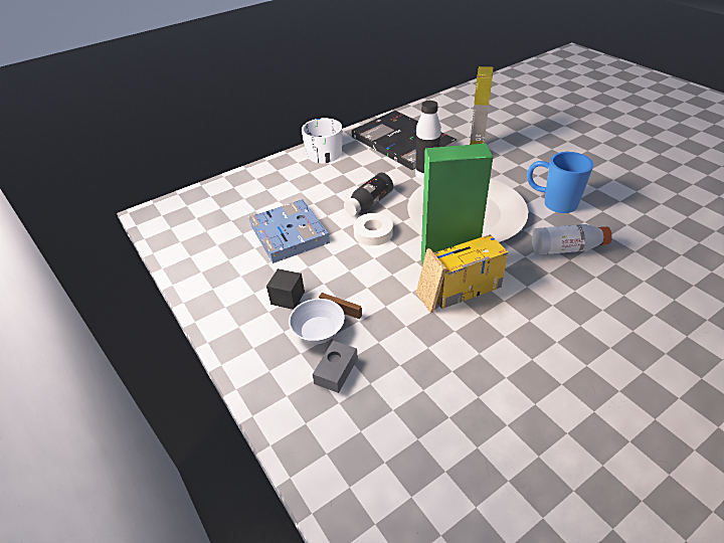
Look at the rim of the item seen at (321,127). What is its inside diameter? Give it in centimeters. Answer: 7.7
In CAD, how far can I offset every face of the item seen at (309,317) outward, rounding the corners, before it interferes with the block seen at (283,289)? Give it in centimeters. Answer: 1.8
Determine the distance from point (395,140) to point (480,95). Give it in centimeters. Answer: 21.2
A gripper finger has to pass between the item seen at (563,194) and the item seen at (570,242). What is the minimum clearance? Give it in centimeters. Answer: 7.1
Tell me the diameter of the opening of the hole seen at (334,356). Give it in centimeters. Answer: 1.9
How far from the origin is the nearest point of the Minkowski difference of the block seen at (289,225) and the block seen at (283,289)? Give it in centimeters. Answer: 6.1
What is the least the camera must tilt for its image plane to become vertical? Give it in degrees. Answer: 43
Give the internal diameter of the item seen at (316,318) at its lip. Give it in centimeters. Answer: 7.7
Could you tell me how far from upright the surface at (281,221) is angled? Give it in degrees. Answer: 90
